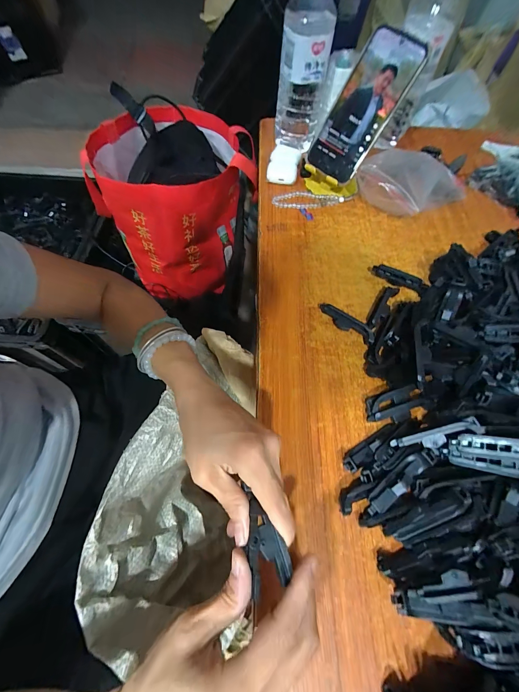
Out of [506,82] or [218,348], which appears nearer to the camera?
[218,348]

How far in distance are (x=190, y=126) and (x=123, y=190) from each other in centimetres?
24.8

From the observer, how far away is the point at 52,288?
9.76 inches

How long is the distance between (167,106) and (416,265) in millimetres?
622

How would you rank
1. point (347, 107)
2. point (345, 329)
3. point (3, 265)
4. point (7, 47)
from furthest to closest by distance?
point (7, 47) > point (347, 107) > point (345, 329) > point (3, 265)

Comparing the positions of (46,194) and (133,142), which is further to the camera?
(46,194)

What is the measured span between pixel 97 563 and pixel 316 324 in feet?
1.16

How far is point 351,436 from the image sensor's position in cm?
28.3

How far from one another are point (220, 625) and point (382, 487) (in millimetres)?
157

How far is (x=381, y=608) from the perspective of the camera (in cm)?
22.3

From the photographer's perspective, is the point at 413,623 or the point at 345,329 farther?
the point at 345,329

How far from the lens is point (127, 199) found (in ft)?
1.57

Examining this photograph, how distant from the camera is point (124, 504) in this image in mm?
331

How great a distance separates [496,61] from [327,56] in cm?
107.7

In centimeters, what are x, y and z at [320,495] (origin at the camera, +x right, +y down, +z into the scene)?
(5.7, 13.9, 25.6)

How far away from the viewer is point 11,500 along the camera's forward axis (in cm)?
25.0

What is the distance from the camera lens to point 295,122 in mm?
475

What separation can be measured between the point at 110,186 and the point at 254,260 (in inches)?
29.98

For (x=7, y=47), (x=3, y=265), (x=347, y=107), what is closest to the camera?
(x=3, y=265)

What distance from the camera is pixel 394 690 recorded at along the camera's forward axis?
20.0cm

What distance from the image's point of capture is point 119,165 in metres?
0.58

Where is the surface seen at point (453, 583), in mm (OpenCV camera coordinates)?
(142, 174, 203)

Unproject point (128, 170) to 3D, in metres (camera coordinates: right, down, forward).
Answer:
(-0.287, -0.387, 0.593)
